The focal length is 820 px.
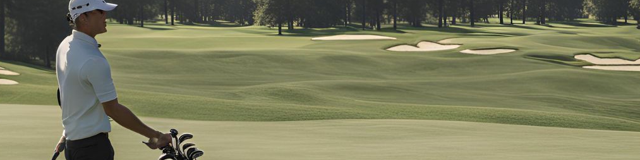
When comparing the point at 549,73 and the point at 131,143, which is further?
the point at 549,73

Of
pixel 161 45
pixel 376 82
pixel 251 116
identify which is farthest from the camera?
pixel 161 45

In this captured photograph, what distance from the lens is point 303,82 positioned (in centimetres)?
3813

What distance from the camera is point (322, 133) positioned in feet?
59.2

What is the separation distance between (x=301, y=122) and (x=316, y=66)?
28.3m

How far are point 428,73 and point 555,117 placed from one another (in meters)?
22.3

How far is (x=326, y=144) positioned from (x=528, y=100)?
21919mm

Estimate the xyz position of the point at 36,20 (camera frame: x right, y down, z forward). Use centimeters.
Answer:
(-1854, -389, 5363)

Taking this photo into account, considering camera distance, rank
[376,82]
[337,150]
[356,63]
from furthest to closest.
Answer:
1. [356,63]
2. [376,82]
3. [337,150]

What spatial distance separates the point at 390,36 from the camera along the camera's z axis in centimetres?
7074

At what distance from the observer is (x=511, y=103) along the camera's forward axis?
34779mm

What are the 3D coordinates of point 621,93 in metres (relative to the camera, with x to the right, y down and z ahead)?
(14.98, 0.66, 40.68)

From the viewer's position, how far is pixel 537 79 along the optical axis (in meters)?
42.9

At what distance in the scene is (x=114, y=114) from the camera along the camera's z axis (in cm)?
582

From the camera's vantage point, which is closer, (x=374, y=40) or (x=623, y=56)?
(x=623, y=56)

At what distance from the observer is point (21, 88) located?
30505 mm

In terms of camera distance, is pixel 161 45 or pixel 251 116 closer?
pixel 251 116

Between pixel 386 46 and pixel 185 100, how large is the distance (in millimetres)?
36124

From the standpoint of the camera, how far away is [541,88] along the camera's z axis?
134 ft

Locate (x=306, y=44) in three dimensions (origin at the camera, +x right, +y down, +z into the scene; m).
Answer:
(-1.08, -2.88, 66.68)

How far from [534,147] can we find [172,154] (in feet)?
37.6

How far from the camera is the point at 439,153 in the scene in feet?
46.5

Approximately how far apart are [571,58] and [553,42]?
50.6 feet
